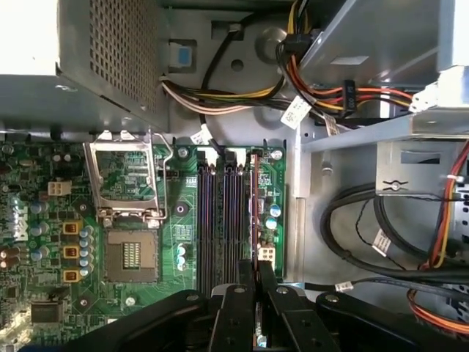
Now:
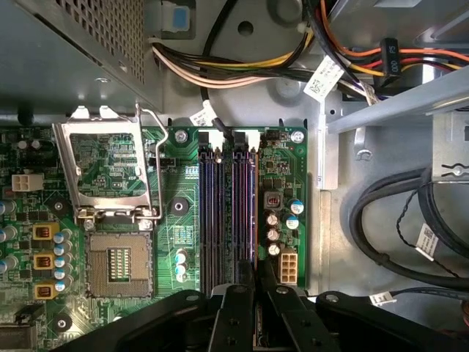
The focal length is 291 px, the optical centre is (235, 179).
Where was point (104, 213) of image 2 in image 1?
[120, 214]
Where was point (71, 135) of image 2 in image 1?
[96, 151]
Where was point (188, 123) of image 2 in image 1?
[189, 141]
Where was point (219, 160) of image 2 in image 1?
[213, 173]
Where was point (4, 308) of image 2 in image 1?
[37, 289]
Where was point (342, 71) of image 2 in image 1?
[310, 106]
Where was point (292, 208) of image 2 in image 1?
[271, 212]
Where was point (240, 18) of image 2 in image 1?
[233, 57]
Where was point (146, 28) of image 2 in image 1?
[158, 68]
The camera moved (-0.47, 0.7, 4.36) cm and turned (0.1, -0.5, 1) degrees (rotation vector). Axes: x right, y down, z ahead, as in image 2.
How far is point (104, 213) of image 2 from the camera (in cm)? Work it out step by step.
Match in image 1: (120, 214)
Lens distortion: small
Without the rotation = (120, 214) rotated by (-0.1, 0.5, -1) degrees = (124, 216)
Disparity in x = 124 - 104 = 20 px
Pixels from centre = 124 - 235 = -111 px
Depth = (focal length · move right - pixels from centre · move ahead) / disparity = (291 · (-0.47) - (-111) · 4.36) / 20 = (-136.77 - (-483.96)) / 20 = 347.19 / 20 = 17.4 cm
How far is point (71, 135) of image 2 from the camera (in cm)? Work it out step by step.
Match in image 1: (96, 151)
Lens distortion: small
Without the rotation = (96, 151) rotated by (-0.1, 0.5, -1) degrees = (99, 154)
Disparity in x = 99 - 71 = 28 px
Pixels from centre = 99 - 235 = -136 px
Depth = (focal length · move right - pixels from centre · move ahead) / disparity = (291 · (-0.47) - (-136) · 4.36) / 28 = (-136.77 - (-592.96)) / 28 = 456.19 / 28 = 16.3 cm
